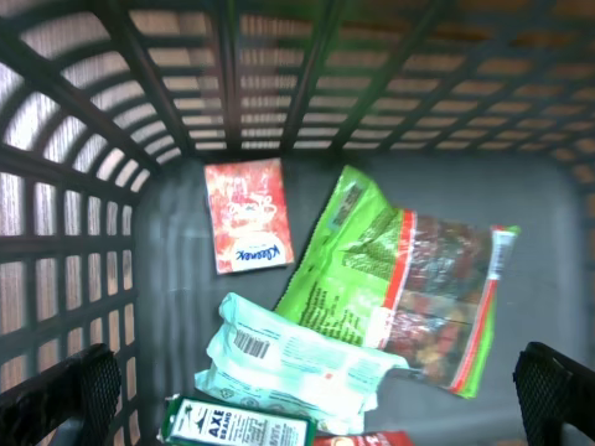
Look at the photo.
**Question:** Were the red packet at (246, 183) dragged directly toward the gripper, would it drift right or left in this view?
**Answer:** Right.

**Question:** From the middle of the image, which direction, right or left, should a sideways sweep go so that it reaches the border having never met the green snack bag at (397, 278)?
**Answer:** Left.

